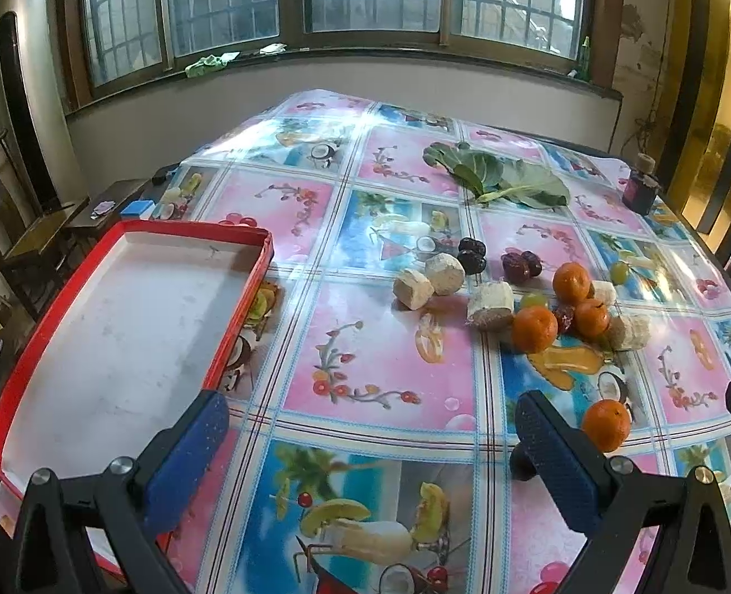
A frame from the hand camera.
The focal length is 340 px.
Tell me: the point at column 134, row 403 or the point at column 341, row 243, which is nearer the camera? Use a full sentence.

Between the point at column 134, row 403 and the point at column 341, row 243, the one that comes first in depth is the point at column 134, row 403.

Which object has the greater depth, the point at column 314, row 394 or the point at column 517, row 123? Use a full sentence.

Comparing the point at column 517, row 123 and the point at column 314, row 394, the more distant object is the point at column 517, row 123.

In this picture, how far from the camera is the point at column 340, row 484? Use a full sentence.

The point at column 340, row 484 lies at roughly 178 millimeters from the camera.

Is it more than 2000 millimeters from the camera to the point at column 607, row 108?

No.

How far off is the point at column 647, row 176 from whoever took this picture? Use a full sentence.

In this image, the depth of the point at column 647, row 176 is roughly 385 millimeters.

